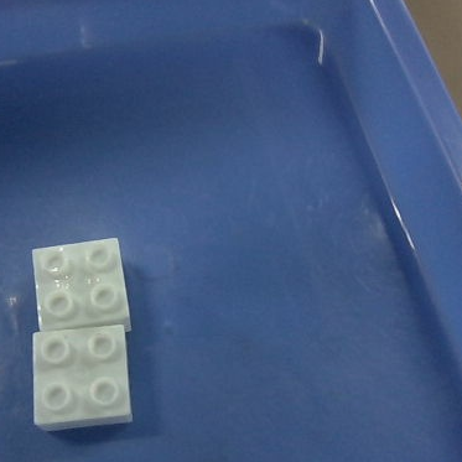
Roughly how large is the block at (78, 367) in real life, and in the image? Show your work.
Actual size ≈ 3.3 cm
Opposite edges: (75, 330), (84, 425)
Size in the image = √((84 - 75)² + (425 - 330)²) = 95 px
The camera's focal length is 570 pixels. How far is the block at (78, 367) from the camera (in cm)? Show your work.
Depth = focal length × actual size / size in the image = 570 × 3.3 / 95 = 19.8 cm
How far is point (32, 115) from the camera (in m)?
0.258
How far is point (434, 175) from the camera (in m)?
0.230
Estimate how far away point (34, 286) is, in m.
0.228
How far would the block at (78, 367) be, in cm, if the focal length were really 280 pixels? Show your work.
Depth = focal length × actual size / size in the image = 280 × 3.3 / 95 = 9.7 cm
